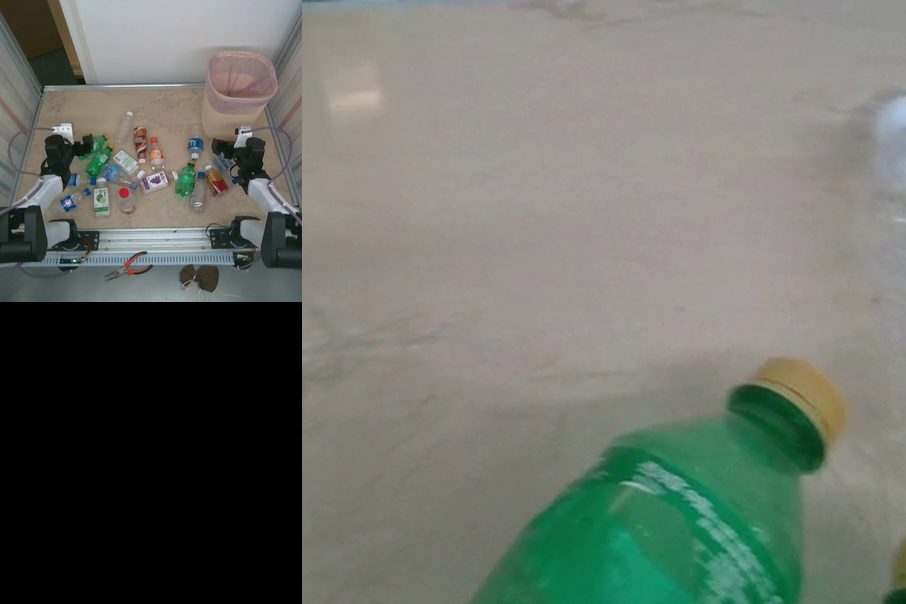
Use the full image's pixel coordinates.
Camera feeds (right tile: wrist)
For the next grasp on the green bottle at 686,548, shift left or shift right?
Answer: Right
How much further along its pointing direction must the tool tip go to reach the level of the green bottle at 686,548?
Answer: 0.040 m
